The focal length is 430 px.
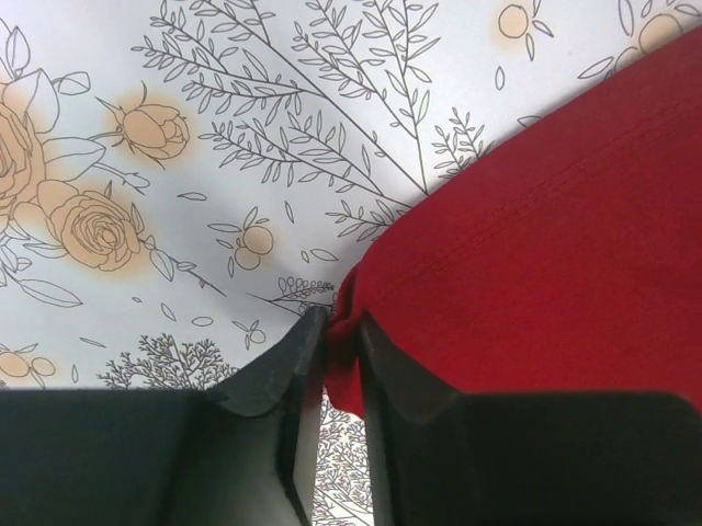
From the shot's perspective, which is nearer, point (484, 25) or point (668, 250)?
point (484, 25)

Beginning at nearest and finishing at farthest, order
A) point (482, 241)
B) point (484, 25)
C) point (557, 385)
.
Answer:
point (484, 25) < point (482, 241) < point (557, 385)

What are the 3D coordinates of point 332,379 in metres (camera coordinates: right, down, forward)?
(-0.003, 0.039, 0.149)

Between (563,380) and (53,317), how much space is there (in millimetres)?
187

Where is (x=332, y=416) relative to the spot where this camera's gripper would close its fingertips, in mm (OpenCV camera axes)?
(-2, 41, 19)

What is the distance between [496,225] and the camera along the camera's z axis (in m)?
0.136

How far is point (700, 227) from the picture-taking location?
13.6 cm

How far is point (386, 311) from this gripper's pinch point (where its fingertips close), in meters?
0.017

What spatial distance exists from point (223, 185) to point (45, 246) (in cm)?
6.4

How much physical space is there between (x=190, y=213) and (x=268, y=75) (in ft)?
0.159

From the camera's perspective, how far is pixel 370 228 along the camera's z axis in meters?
0.139

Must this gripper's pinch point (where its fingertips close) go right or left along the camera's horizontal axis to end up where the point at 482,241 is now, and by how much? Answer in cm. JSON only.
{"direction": "right", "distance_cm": 4.6}

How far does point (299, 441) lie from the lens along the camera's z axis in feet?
0.240

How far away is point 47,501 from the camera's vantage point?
29mm

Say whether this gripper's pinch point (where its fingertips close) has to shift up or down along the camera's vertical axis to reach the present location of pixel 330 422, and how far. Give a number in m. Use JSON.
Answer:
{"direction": "down", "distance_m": 0.043}

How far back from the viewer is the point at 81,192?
133 millimetres

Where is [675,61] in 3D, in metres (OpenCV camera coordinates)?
(0.093, -0.057, 0.118)

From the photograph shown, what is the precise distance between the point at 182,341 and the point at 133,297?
0.023 meters

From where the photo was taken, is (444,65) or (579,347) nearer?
(444,65)

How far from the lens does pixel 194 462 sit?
33 mm

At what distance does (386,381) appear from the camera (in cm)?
8.4

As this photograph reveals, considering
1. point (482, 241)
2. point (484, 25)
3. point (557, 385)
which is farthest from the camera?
point (557, 385)

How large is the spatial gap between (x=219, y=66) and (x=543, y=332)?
136mm

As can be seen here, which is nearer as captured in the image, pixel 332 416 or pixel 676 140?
pixel 676 140

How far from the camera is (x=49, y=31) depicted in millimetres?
116

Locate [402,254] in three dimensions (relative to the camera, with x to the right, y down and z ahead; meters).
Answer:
(0.019, -0.004, 0.139)
